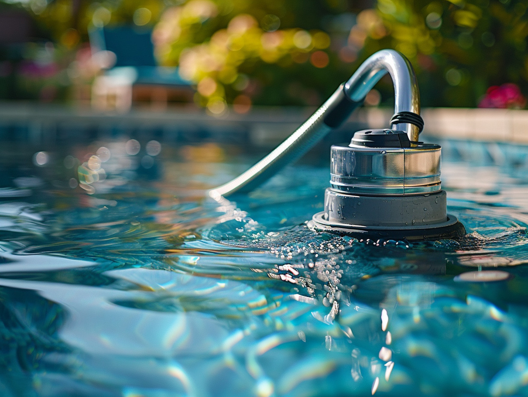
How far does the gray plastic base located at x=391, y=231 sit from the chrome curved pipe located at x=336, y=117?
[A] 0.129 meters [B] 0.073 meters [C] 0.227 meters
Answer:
[C]
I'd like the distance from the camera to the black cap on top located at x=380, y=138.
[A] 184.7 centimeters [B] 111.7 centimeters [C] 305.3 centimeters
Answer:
[B]
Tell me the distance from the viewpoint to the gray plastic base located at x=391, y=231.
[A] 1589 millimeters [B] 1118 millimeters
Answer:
[B]
